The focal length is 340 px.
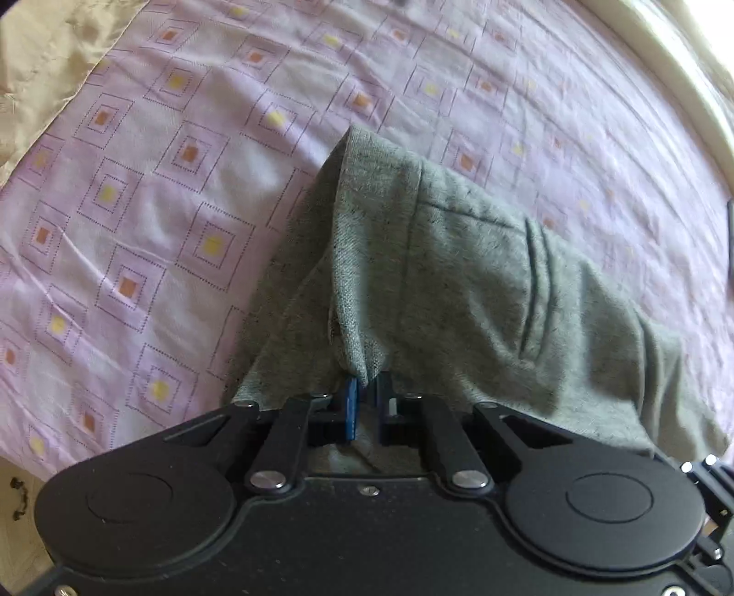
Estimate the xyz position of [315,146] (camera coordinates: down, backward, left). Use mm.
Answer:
(-91, -182, 32)

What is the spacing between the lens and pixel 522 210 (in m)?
0.22

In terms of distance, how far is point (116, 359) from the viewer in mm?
146

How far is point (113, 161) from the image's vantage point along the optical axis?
0.15m

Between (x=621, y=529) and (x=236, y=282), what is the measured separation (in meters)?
0.18

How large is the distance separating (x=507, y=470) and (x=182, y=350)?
0.16 meters

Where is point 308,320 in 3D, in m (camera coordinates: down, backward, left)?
(0.007, -0.150, 0.028)

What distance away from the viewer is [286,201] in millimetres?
175

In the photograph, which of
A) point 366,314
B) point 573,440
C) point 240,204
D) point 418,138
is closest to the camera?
point 573,440

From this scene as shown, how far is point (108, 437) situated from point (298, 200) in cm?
17.5

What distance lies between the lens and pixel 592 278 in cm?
16.7

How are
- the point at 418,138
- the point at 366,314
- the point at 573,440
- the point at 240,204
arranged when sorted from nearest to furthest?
the point at 573,440
the point at 366,314
the point at 240,204
the point at 418,138

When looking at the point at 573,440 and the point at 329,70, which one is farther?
the point at 329,70

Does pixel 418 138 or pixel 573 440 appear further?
pixel 418 138

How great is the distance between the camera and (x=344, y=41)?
0.625ft

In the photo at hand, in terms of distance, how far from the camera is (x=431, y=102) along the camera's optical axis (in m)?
0.20

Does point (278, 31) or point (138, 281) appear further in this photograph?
point (278, 31)

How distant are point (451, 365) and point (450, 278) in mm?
38

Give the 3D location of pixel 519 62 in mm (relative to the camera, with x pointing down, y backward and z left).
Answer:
(-224, -237, -137)

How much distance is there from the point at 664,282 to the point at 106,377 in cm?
50.1

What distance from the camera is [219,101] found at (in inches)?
6.57

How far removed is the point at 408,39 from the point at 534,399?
0.26 m

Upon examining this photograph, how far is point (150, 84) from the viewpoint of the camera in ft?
0.51
